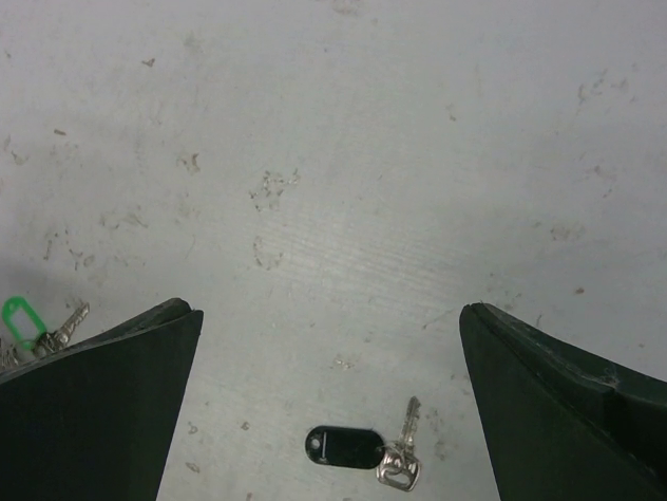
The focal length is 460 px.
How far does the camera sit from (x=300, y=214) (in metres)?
0.31

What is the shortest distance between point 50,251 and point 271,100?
20.5 cm

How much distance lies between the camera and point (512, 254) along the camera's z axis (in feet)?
0.90

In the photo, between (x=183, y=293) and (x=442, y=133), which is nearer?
(x=442, y=133)

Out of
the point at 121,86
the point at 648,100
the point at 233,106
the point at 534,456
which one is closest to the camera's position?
the point at 534,456

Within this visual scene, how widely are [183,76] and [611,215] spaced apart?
0.31 metres

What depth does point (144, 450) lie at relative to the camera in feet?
0.35

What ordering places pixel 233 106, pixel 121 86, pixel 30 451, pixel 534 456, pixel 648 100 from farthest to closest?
pixel 121 86 → pixel 233 106 → pixel 648 100 → pixel 534 456 → pixel 30 451

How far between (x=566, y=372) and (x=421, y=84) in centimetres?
26.1

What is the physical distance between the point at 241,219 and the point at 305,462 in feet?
0.54

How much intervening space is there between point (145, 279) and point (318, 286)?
0.13 meters

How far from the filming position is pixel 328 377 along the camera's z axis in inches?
11.31

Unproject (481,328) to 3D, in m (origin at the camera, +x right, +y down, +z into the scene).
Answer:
(0.041, 0.021, 0.125)

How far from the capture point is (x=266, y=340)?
30.0cm

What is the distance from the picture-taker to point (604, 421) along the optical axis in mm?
69

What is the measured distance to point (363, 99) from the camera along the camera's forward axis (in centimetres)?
31.4

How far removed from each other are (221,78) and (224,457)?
0.871 ft

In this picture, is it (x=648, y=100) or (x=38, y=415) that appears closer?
(x=38, y=415)

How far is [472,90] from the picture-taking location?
0.979ft

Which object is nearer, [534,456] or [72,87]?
[534,456]

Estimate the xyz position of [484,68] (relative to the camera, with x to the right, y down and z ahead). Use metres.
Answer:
(0.100, -0.120, 0.299)

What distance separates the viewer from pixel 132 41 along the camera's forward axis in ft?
1.20

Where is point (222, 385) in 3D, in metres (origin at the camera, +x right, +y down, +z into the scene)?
(-0.073, 0.089, 0.302)
